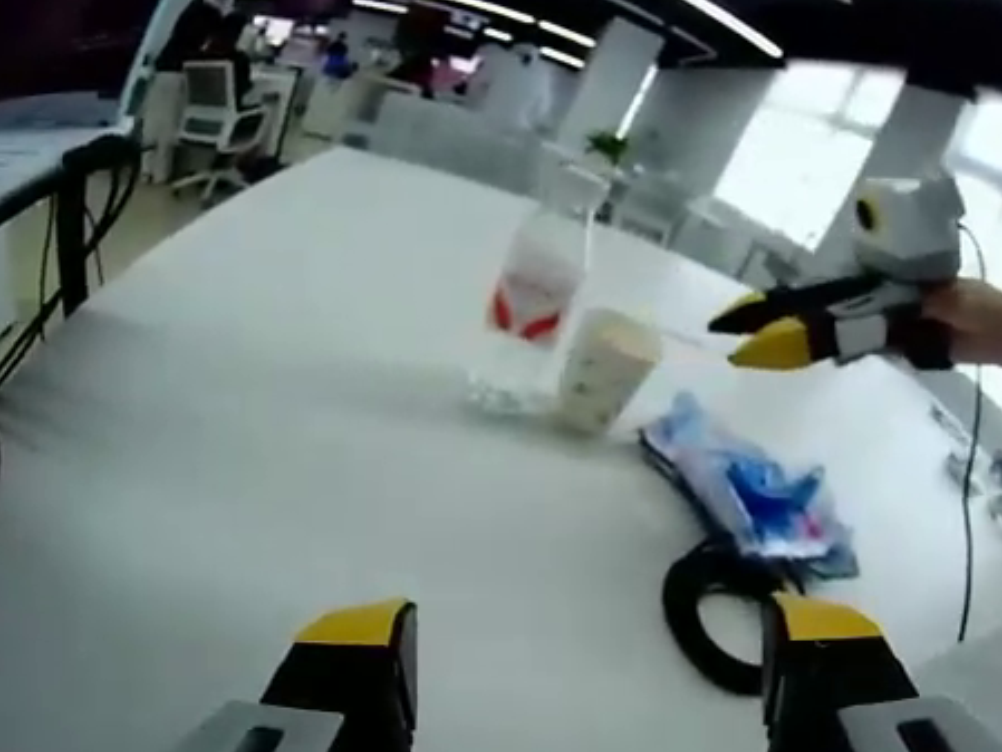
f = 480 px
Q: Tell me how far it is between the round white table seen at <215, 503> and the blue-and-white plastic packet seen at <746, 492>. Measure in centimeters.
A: ~32.3 centimeters
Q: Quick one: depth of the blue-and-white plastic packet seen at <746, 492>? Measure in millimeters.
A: ~307 millimeters
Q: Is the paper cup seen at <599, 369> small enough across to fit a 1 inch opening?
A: no
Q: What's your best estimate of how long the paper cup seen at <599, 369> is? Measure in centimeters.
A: ~10.0 centimeters
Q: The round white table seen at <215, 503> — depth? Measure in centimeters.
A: ~18.5 centimeters
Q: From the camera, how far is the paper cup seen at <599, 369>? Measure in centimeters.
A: ~33.3 centimeters
